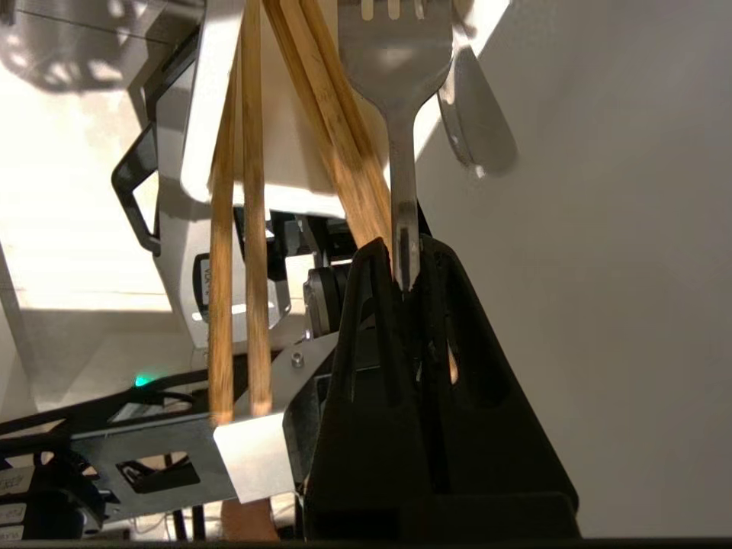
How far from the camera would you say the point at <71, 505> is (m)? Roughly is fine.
~0.37 metres.

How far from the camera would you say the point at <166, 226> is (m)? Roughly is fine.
~0.64 metres.

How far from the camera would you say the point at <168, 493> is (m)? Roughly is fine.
~0.42 metres.

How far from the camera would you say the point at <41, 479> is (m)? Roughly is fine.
~0.35 metres.

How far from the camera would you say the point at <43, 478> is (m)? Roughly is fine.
~0.36 metres.

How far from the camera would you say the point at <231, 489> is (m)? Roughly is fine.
~0.43 metres.

